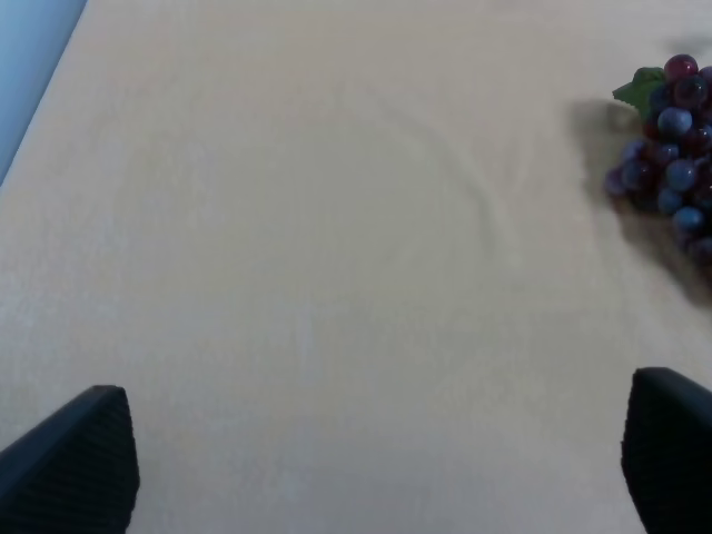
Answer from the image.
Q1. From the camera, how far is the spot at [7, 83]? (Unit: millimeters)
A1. 483 mm.

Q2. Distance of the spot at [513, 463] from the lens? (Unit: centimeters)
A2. 36.1 cm from the camera.

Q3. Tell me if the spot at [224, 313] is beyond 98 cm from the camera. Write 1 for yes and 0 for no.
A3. 0

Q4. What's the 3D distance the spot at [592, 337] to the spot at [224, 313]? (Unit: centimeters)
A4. Approximately 21.8 cm.

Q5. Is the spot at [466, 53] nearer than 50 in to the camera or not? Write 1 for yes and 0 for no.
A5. 1

